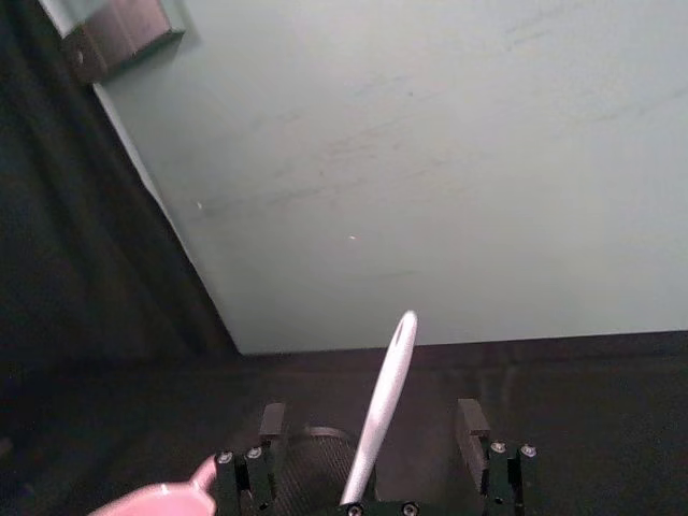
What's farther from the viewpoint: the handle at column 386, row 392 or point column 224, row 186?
point column 224, row 186
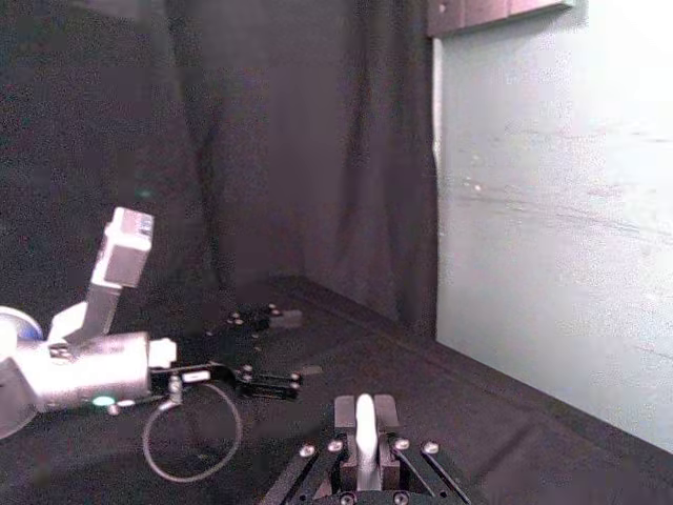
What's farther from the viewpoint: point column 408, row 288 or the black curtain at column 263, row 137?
point column 408, row 288
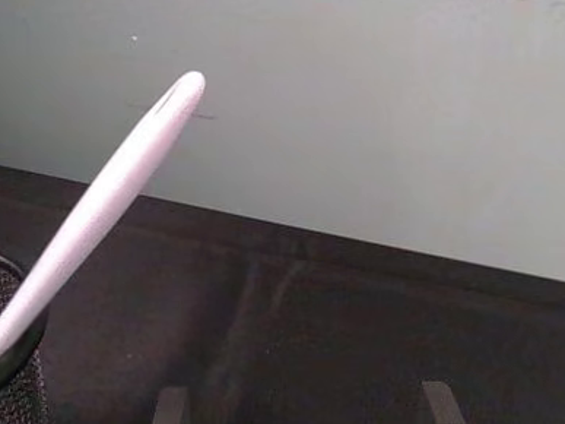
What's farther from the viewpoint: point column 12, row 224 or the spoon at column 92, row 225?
point column 12, row 224
